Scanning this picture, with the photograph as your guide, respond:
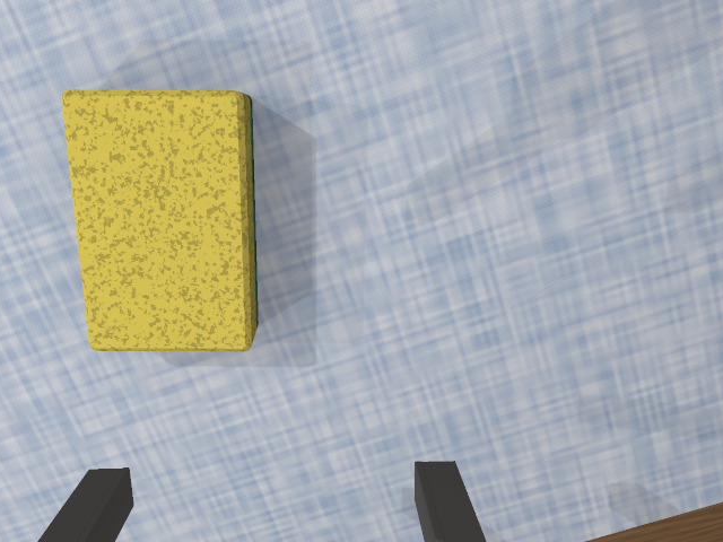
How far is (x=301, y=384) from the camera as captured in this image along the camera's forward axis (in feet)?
0.769

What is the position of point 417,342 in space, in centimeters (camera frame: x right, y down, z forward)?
(2.3, 3.0, 23.3)

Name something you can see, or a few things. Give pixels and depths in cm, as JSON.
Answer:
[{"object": "sponge", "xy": [164, 217], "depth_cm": 18.8}]

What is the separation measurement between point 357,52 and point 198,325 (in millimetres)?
115

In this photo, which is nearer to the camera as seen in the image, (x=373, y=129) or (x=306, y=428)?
(x=373, y=129)

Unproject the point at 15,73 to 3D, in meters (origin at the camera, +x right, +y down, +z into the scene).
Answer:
(-0.126, -0.072, 0.195)

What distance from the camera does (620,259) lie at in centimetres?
22.9

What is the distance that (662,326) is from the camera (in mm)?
238

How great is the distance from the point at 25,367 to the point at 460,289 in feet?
0.602

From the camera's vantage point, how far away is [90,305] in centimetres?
19.4

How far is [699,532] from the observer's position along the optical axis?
103.3 centimetres

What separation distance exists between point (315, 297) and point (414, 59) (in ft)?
0.321

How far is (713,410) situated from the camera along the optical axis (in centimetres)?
25.0

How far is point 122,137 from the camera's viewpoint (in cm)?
18.0

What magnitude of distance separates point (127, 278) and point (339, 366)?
92 mm

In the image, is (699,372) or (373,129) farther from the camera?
(699,372)

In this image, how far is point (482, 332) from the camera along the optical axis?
0.233m
